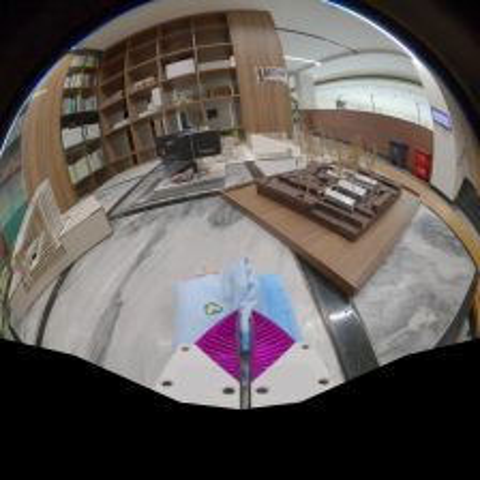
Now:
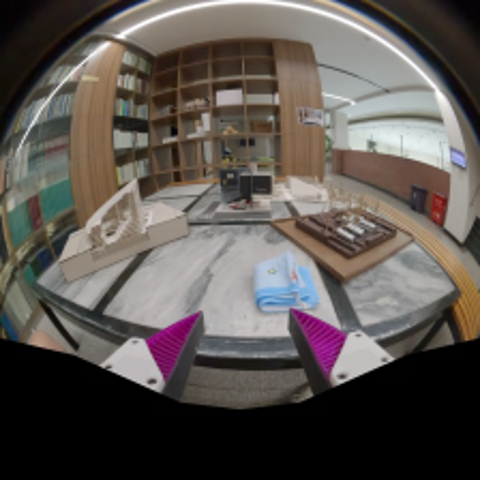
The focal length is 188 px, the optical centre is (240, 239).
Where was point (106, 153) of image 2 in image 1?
[56, 155]
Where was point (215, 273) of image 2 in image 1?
[126, 299]
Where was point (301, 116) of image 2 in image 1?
[260, 75]
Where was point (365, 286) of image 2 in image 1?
[388, 293]
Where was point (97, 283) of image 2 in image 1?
[33, 321]
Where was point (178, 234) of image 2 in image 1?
[100, 235]
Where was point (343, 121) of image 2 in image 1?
[309, 82]
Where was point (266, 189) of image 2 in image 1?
[215, 149]
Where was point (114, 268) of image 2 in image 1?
[43, 298]
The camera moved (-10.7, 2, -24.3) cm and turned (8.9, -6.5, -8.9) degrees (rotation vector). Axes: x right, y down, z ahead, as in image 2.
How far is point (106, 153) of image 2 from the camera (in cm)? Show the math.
Same point in image 1: (56, 155)
Lens distortion: too large to triangulate
Depth: about 155.8 cm
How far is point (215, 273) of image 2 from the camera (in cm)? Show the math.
Same point in image 1: (126, 299)
Lens distortion: too large to triangulate
Depth: about 50.2 cm
